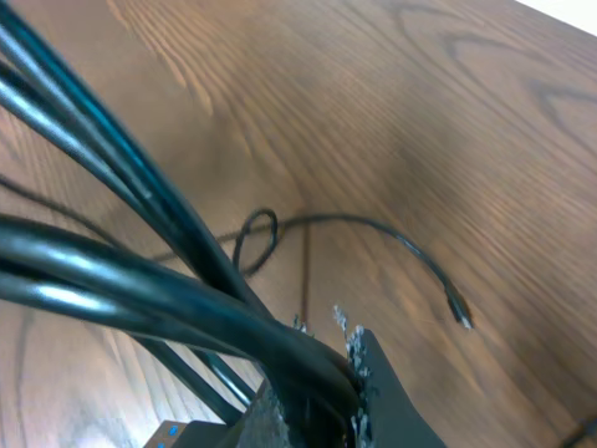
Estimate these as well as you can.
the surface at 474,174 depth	13.0 inches
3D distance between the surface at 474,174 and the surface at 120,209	12.3 inches
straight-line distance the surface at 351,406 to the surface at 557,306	10.3 inches
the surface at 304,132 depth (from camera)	15.1 inches
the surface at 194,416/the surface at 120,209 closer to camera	the surface at 194,416
